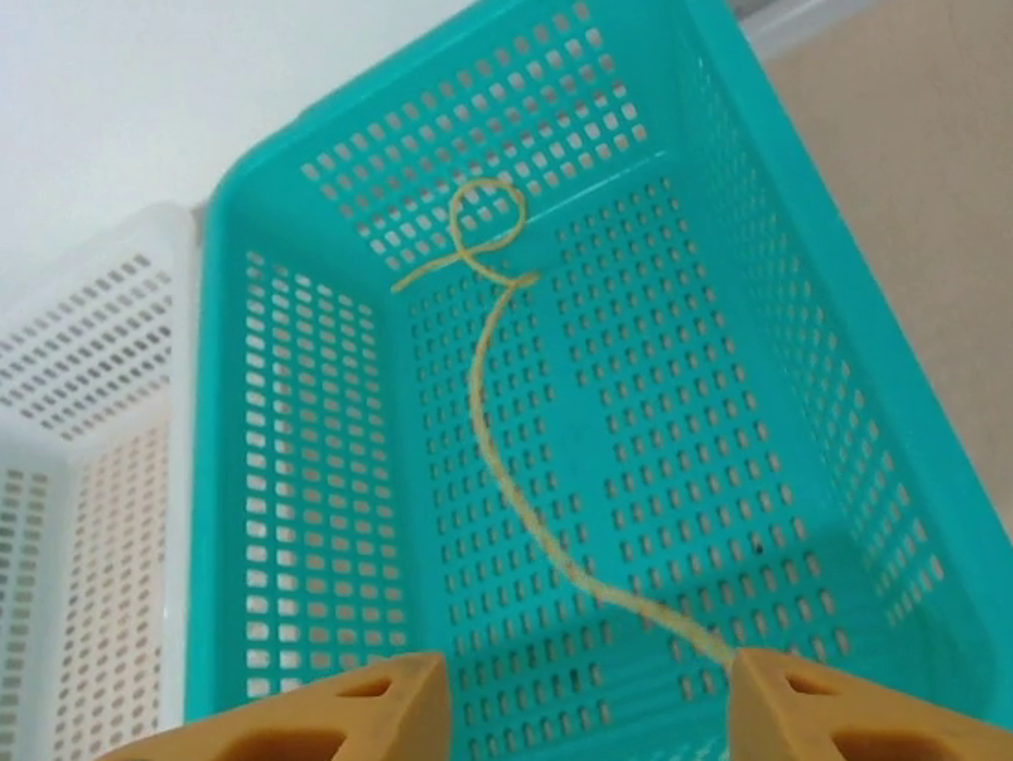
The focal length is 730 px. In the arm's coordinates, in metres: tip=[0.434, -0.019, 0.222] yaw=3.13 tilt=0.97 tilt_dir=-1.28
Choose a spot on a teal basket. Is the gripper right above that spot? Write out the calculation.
Teal basket: pixel (713, 409)
Spot straight below the gripper: (810, 736)
Offset right in the picture ≈ -0.026 m
Offset up in the picture ≈ 0.134 m
Picture right, in the arm's axes = (cos(yaw), sin(yaw)) = (cos(3.13), sin(3.13)) = (-1.000, 0.012)
Picture up, in the arm's axes = (-sin(yaw), cos(yaw)) = (-0.012, -1.000)
Move = offset right · picture right + offset up · picture up = -0.026 · (-1.000, 0.012) + 0.134 · (-0.012, -1.000) = (0.024, -0.134) m
Target = tip + move = (0.434, -0.019) + (0.024, -0.134) = (0.458, -0.153) m
Distance to move = √(0.024² + (-0.134)²) = 0.136 m
Lined up (within 0.02 m)? 0.136 ≥ 0.02, so no
